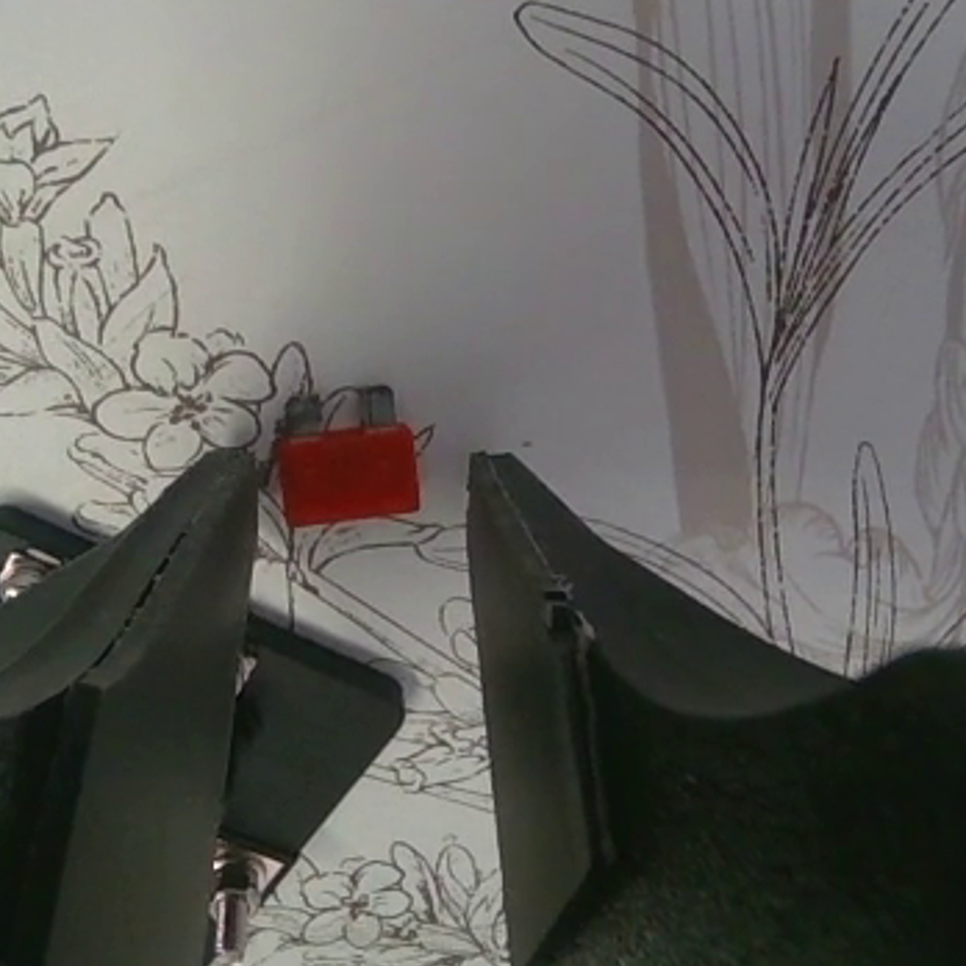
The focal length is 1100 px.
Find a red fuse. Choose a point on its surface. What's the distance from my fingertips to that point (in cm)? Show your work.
Where the fingertips would meet: pixel (336, 474), depth ≈ 14.9 cm
Red fuse: pixel (342, 473), depth ≈ 14.8 cm
Forward = object depth - fingertip depth = 14.8 - 14.9 = -0.1 cm
Right of the fingertips ≈ 0.1 cm
Down from the fingertips ≈ 0.0 cm
Straight-line distance = √(forward² + right² + down²) = √((-0.1)² + 0.1² + 0.0²) = 0.1 cm
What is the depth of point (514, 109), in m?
0.14
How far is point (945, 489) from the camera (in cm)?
16.4
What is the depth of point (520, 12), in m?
0.13
